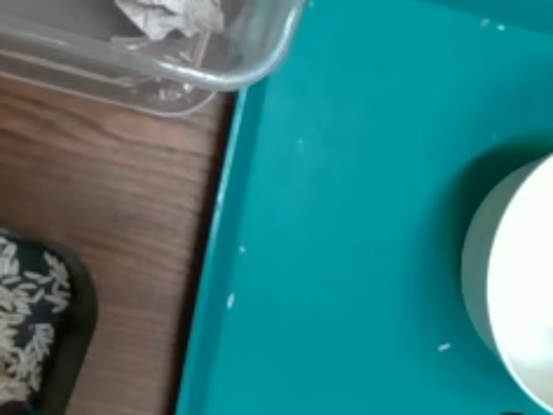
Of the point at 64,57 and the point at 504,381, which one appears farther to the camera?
the point at 504,381

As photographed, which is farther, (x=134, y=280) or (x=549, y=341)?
(x=549, y=341)

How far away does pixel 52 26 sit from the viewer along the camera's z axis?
0.971 feet

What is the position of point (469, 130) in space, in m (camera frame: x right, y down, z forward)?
(0.087, -0.035, 0.342)

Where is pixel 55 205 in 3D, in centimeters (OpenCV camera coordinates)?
(-8.9, -0.1, 30.4)

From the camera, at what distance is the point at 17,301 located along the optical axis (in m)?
0.299

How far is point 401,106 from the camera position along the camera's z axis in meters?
0.333

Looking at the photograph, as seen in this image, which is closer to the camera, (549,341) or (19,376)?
(19,376)

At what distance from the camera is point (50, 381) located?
30.4 centimetres

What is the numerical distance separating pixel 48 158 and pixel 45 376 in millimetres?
87

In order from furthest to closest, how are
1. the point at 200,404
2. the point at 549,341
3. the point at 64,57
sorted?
the point at 549,341
the point at 200,404
the point at 64,57

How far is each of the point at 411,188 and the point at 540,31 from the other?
9.6 centimetres

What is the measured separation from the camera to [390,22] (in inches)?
13.00

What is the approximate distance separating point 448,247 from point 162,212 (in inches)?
5.03

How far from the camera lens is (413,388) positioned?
342 millimetres

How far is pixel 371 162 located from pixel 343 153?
14 mm

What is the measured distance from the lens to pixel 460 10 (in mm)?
338

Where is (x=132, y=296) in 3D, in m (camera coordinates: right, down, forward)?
(-0.059, 0.036, 0.314)

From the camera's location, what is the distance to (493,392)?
0.352 metres

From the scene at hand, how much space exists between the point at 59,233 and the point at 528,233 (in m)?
0.203

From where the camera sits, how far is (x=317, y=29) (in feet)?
1.059

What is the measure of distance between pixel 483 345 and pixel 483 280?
0.054 meters

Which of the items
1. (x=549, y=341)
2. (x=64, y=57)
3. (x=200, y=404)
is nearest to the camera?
(x=64, y=57)
